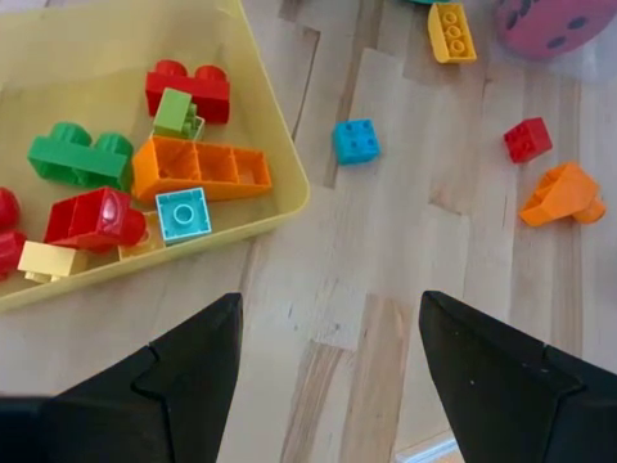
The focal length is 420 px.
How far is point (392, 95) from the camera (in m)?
0.40
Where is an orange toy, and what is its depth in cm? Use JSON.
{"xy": [564, 197], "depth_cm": 37.6}
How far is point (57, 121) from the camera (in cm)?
32.9
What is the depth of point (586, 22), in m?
0.38
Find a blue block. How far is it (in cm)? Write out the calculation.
Position in the image: (181, 205)
Opposite edges: (160, 220), (207, 210)
Apparent size = sqrt((207 - 160)^2 + (220 - 210)^2) = 48 px
Actual size ≈ 3.2 cm
Depth = focal length * actual size / apparent size = 420 * 3.2 / 48 = 28.0 cm
